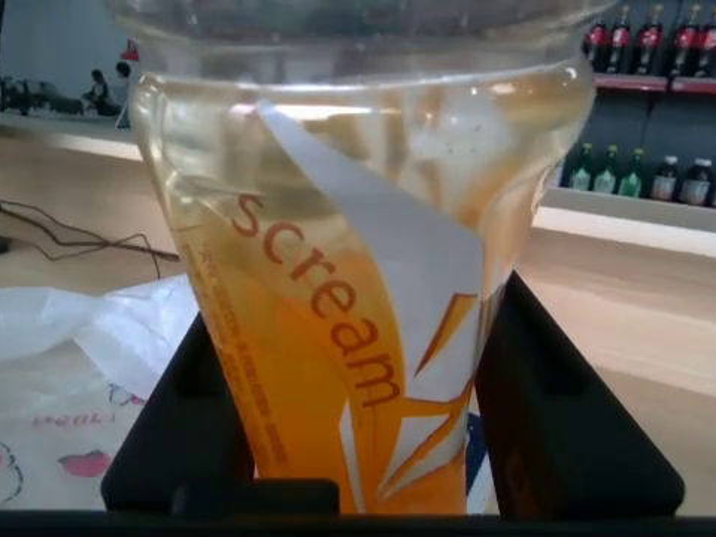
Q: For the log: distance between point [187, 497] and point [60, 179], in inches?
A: 35 in
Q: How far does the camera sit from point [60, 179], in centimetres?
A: 78 cm
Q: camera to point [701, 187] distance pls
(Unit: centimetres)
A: 164 cm
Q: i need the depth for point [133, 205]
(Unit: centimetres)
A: 73 cm
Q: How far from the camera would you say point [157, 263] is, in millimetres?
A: 685 mm
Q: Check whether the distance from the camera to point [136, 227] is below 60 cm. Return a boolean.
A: False
